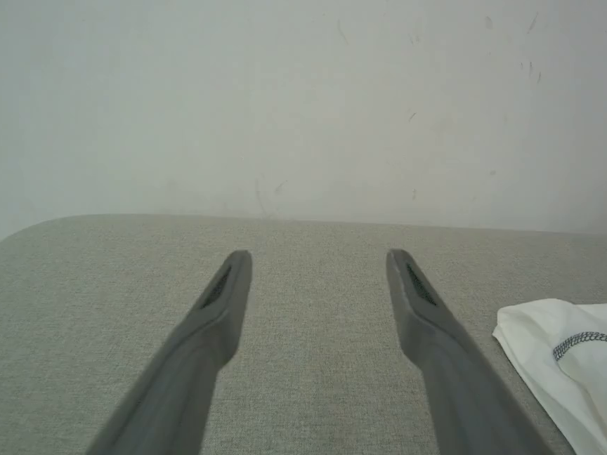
Query: What's the 3D distance the surface at (279,371) to the surface at (386,192)?
Result: 40.6 centimetres
Query: What's the 3D distance the surface at (46,213) to the surface at (196,340)?
Result: 68.9 centimetres
Query: What's the 3D distance the surface at (48,272) to the surface at (163,241)?
Result: 10.4 centimetres
